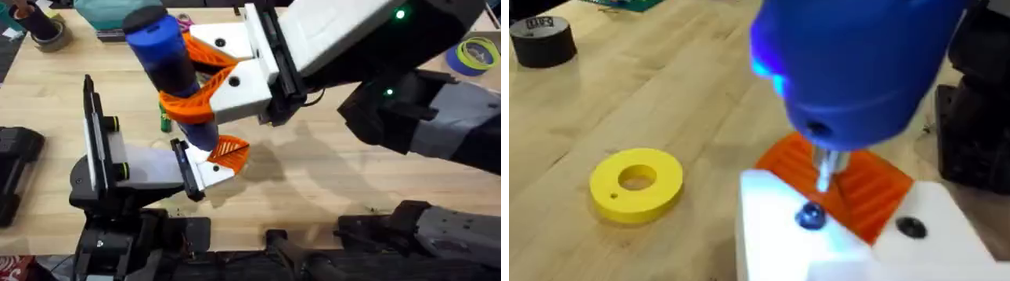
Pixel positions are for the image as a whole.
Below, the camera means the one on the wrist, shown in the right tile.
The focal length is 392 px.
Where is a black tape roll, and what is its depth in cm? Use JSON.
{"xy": [543, 40], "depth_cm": 57.1}
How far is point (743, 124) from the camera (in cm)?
48.5
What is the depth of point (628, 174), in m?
0.397
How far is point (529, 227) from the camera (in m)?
0.352
